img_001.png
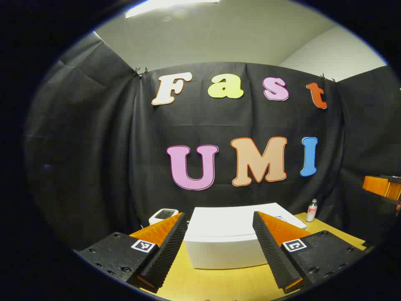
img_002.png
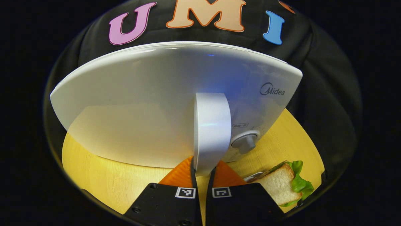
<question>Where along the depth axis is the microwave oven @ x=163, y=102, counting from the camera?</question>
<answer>Roughly 0.067 meters.</answer>
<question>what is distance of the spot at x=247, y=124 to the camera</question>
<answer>About 0.092 meters.</answer>
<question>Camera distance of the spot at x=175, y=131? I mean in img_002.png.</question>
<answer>Somewhere near 0.090 meters.</answer>
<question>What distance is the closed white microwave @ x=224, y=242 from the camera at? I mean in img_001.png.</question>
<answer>It's about 0.270 meters away.</answer>
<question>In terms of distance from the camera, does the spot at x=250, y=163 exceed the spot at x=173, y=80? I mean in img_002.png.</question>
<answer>yep</answer>
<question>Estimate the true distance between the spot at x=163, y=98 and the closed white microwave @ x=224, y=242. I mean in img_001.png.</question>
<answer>approx 0.974 meters</answer>
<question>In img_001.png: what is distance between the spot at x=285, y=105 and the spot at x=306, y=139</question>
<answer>Straight line: 0.281 meters.</answer>
